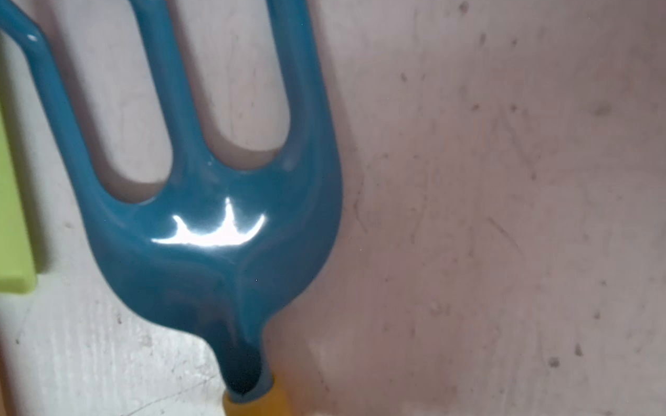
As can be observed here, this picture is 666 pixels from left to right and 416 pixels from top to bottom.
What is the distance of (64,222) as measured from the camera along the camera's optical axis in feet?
0.314

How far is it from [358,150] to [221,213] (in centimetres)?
3.7

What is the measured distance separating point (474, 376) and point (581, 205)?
0.156 ft

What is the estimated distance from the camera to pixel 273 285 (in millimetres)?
88

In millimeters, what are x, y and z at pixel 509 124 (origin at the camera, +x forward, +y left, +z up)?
(90, -40, 17)

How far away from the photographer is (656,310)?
95 millimetres

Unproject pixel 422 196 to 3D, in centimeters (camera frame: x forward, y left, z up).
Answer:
(9.2, -2.2, 0.2)

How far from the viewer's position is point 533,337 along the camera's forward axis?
3.76 inches

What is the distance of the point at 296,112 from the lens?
86mm

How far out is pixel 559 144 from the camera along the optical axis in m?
0.090

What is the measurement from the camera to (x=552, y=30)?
0.287ft

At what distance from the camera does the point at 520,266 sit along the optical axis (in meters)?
0.094

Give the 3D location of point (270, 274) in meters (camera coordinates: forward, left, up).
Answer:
(0.088, 0.016, -0.016)

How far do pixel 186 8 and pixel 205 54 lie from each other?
0.010 m

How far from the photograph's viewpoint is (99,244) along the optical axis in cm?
8.9

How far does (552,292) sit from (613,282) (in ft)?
0.044

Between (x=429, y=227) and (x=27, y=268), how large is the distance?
0.380ft
